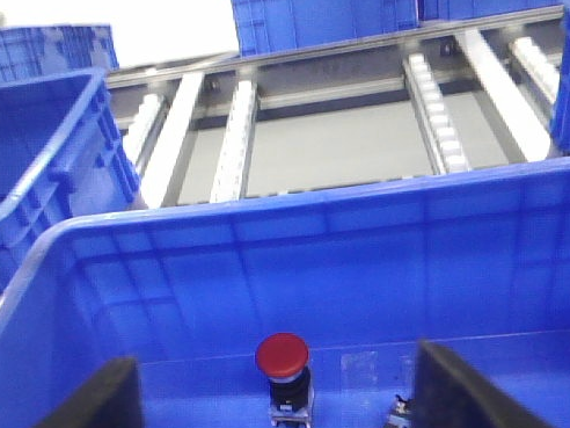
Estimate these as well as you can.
The dark red button @ (282,356) is roughly 37 mm across.
Relative to the camera, the blue crate @ (6,161) sits at a depth of 765 mm.
The Euclidean distance from the dark red button @ (282,356) to the blue crate @ (6,161) measures 546 mm.
The distance between the lens and the dark red button @ (282,356) is 401 mm.
